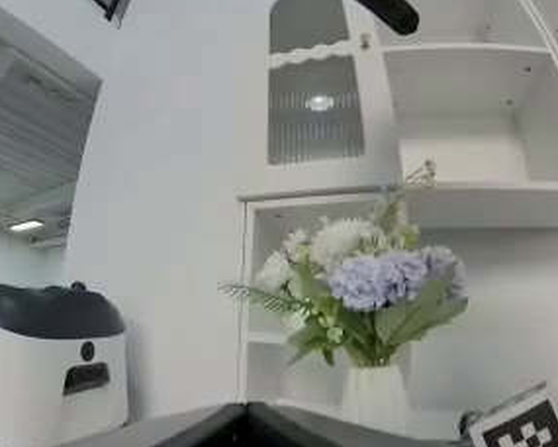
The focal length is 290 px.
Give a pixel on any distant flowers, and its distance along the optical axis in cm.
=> (361, 283), 20.9 centimeters
